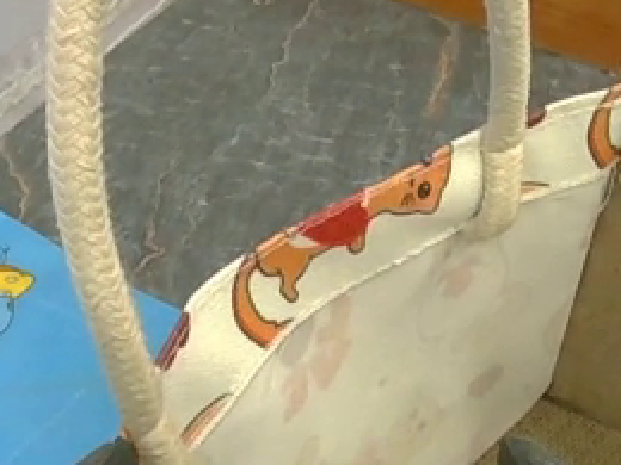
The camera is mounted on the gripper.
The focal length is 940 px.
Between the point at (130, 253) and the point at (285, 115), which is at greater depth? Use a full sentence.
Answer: Looking at the point at (130, 253) and the point at (285, 115), the one further back is the point at (285, 115).
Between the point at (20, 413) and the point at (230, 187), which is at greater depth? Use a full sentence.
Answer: Looking at the point at (20, 413) and the point at (230, 187), the one further back is the point at (230, 187).
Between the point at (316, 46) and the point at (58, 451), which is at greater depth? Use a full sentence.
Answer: Looking at the point at (316, 46) and the point at (58, 451), the one further back is the point at (316, 46).
